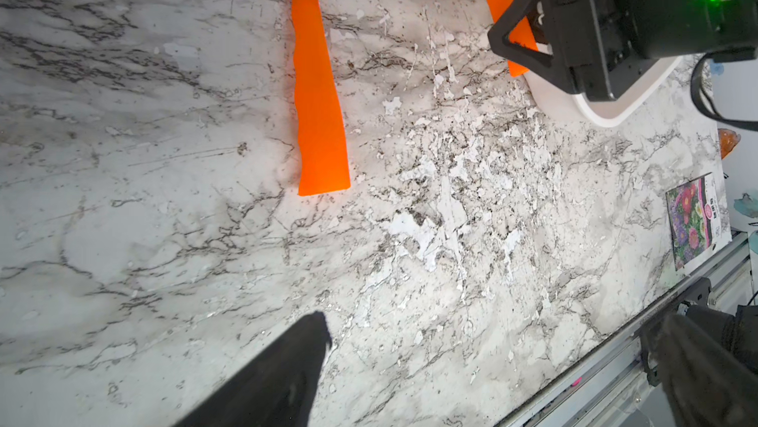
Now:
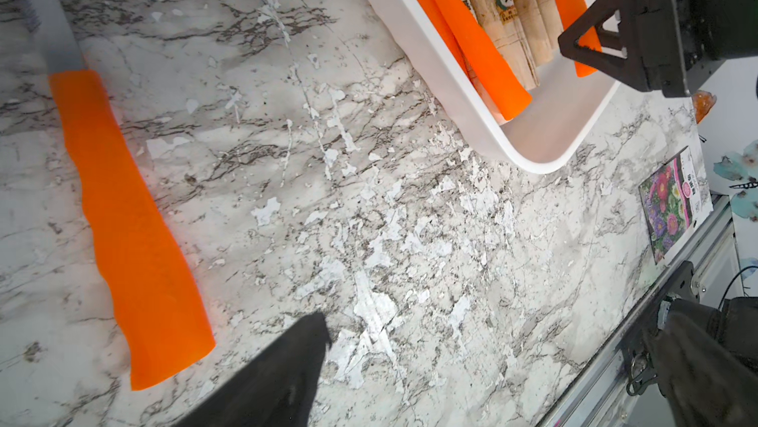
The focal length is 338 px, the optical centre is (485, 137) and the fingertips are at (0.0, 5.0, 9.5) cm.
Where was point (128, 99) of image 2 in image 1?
out of view
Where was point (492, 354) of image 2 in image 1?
[532, 290]
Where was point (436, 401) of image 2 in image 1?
[484, 311]
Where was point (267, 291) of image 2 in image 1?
[383, 165]
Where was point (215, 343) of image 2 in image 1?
[349, 186]
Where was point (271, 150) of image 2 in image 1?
[402, 62]
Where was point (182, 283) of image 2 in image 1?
[338, 136]
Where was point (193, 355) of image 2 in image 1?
[336, 185]
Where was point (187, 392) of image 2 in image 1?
[322, 219]
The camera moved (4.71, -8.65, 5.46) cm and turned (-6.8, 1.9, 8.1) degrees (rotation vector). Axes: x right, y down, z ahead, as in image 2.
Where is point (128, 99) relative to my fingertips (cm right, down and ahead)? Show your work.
In image 1: out of view, so can't triangulate
Estimated depth ≈ 17.5 cm
Right of the camera = (x − centre x) × depth / focal length = (128 − 485) × 17.5 / 338 = -18.5 cm
Down from the camera = (y − centre y) × depth / focal length = (99 − 137) × 17.5 / 338 = -2.0 cm
From the fingertips = (right, down, depth) − fingertips = (-18.5, -2.0, 17.5) − (0.0, 5.0, 9.5) = (-18.5, -7.0, 8.0) cm
Between the fingers? no
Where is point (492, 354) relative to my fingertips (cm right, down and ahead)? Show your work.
In image 1: (532, 290)
Lens distortion: small
With the camera's turn undone = (532, 290) rotated by (6.8, -1.9, -8.1) degrees = (536, 237)
Shift in y = 237 − 354 = -117 px
Pixels from centre = 237 − 137 = 100 px
Depth = (focal length × move down − pixels from centre × move ahead) / shift = (338 × (-8.65) − 100 × 5.46) / (-117) = (-2923.7 − 546) / (-117) = -3469.7 / (-117) = 29.7 cm
Right of the camera ≈ 0.6 cm
Down from the camera ≈ 17.8 cm
From the fingertips = (right, down, depth) − fingertips = (0.6, 17.8, 29.7) − (0.0, 5.0, 9.5) = (0.6, 12.8, 20.2) cm
Between the fingers? no
